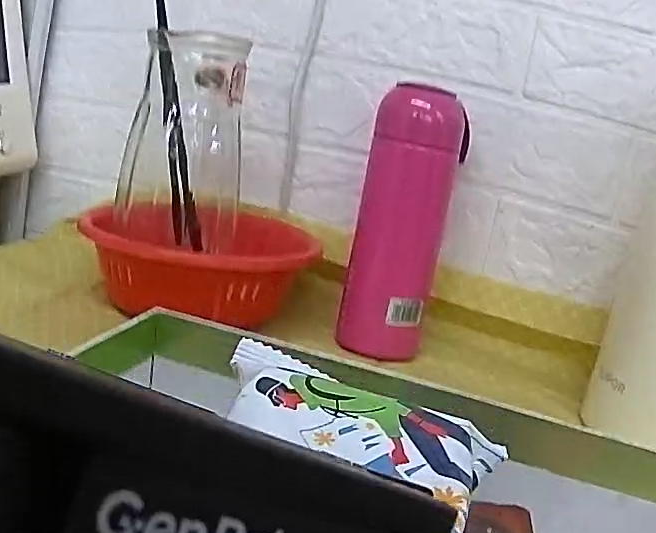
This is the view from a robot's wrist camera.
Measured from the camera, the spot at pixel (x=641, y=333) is 453 millimeters away.
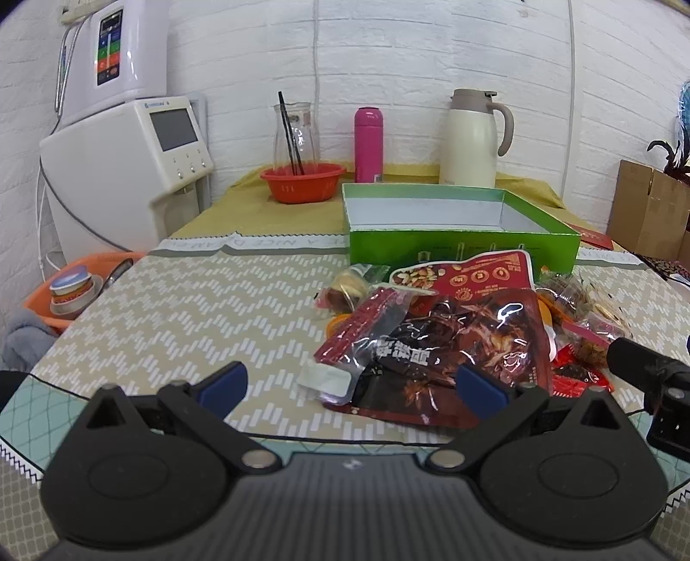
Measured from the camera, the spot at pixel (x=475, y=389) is 114 millimeters away.
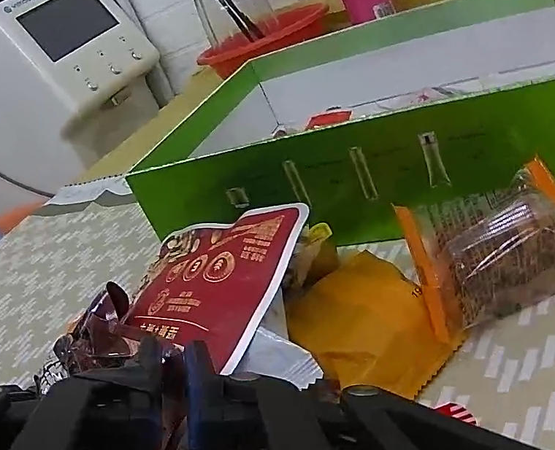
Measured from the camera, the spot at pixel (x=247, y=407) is 93 millimeters away.
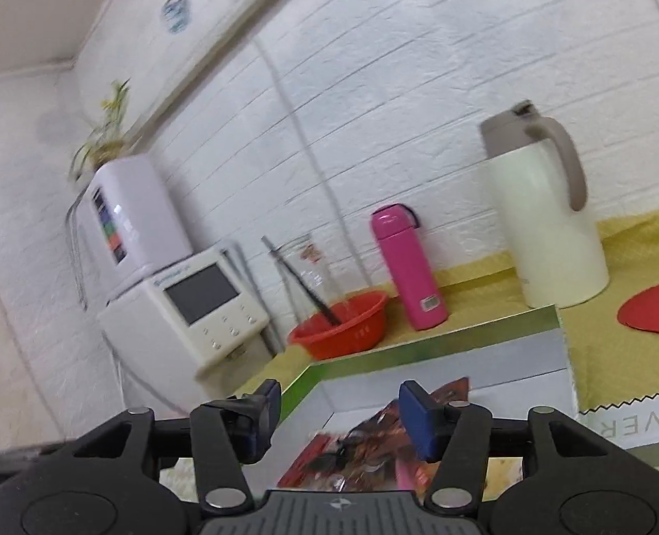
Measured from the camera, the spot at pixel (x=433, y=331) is 565 millimeters away.
